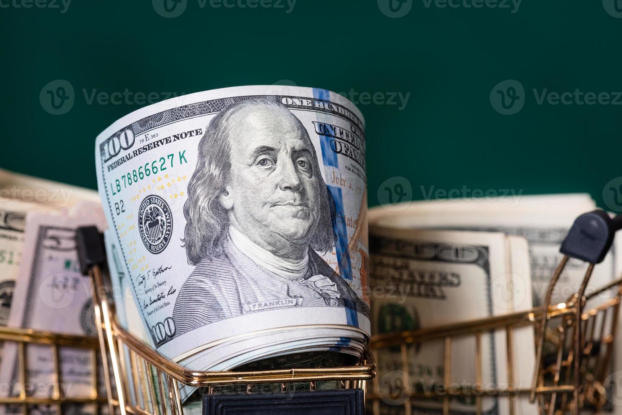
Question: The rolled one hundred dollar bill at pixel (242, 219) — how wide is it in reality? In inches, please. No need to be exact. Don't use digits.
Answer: three inches

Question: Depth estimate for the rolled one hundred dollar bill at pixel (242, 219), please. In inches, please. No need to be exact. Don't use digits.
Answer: ten inches

